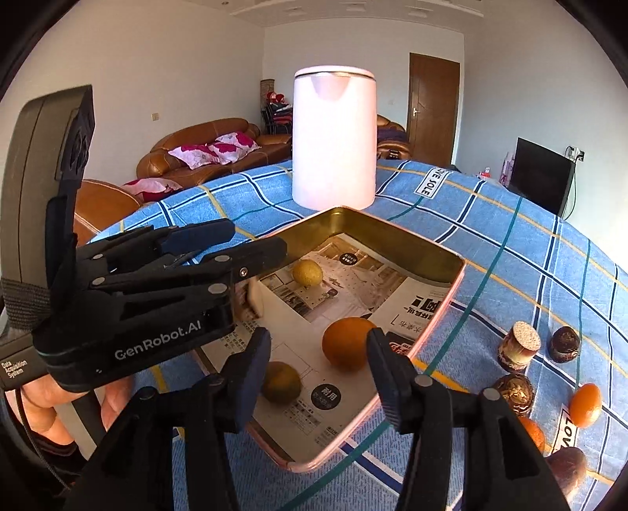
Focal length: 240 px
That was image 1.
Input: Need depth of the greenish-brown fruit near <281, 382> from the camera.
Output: 13.1cm
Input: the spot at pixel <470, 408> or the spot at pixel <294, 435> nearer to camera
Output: The spot at pixel <470, 408>
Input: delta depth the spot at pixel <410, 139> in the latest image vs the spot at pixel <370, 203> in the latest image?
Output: 312.1cm
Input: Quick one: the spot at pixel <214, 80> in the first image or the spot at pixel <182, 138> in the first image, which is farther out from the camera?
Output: The spot at pixel <214, 80> in the first image
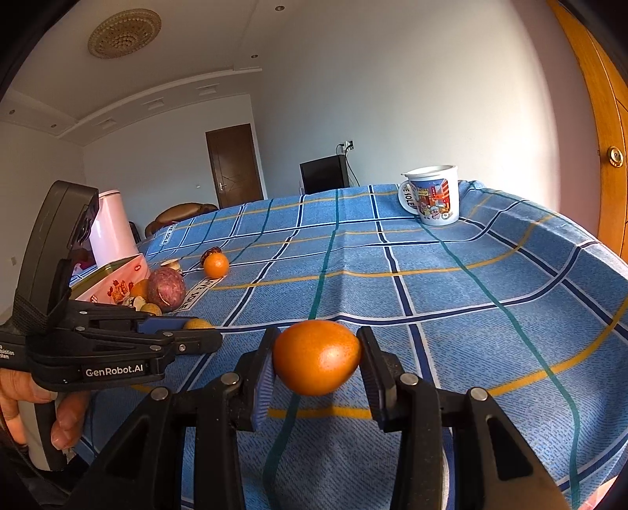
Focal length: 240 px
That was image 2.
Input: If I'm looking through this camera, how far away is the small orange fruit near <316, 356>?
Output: 9.0cm
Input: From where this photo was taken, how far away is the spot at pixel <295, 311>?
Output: 20.0cm
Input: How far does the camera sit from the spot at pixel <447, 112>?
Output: 87.8cm
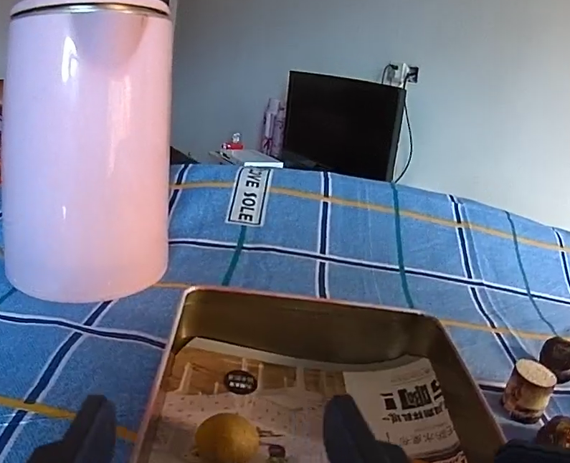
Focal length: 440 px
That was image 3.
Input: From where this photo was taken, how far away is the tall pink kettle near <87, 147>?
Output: 25.8cm
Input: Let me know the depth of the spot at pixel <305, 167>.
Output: 214.5cm
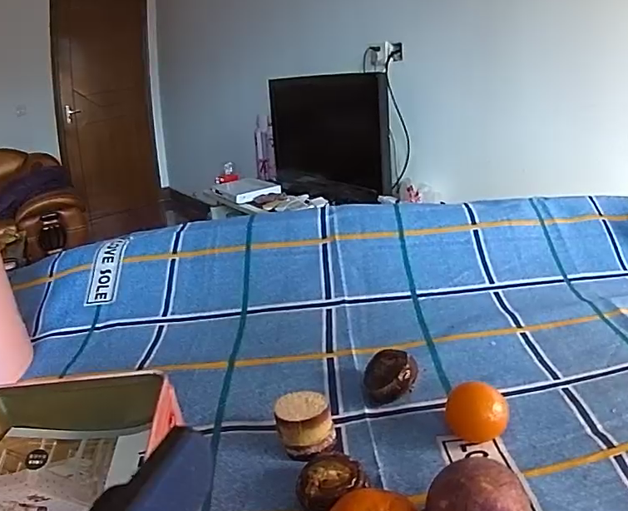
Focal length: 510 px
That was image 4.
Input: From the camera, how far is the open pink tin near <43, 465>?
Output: 28.4cm
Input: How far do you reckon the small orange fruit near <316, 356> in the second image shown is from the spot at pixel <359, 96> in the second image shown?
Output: 182.8cm
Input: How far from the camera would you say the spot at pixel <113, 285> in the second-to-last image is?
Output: 29.4cm
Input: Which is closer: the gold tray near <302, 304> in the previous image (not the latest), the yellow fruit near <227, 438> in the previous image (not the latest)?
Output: The yellow fruit
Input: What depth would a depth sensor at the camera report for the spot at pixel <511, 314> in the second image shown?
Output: 13.8cm
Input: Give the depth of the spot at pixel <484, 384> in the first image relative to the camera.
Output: 13.3cm
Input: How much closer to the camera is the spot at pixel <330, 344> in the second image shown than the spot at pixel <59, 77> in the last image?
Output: 362.6cm
